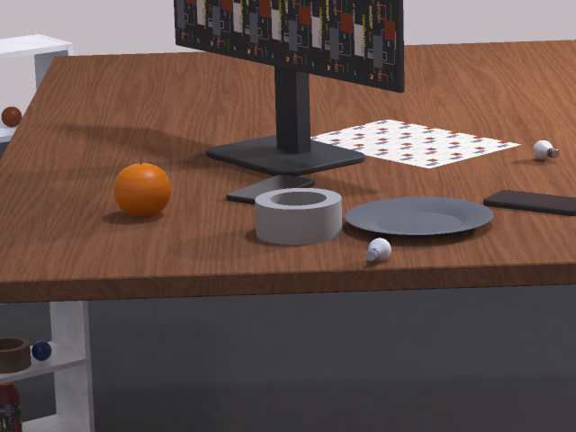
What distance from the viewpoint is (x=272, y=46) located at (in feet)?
10.20

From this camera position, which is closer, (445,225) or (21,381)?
(445,225)

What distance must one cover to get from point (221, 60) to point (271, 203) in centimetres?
132.6

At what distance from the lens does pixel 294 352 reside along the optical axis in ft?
16.01

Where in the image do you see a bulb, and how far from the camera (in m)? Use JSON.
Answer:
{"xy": [378, 250], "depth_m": 2.552}

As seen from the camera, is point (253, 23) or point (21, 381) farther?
point (21, 381)

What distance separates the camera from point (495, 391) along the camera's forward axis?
179.91 inches

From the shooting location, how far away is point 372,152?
3.16 meters

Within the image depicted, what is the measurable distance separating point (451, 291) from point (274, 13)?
233.9cm

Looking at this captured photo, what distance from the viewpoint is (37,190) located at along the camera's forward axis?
2987 millimetres

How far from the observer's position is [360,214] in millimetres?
2750

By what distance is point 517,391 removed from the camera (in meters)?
4.57

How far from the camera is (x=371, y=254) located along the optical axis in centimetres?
254.2

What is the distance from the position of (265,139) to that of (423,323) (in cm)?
191.6

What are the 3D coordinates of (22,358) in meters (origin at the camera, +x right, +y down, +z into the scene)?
(-0.558, 0.300, 4.244)

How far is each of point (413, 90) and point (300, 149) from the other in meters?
0.56

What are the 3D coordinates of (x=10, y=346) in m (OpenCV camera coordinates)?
(-0.592, 0.278, 4.313)

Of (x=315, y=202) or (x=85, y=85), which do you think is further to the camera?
(x=85, y=85)
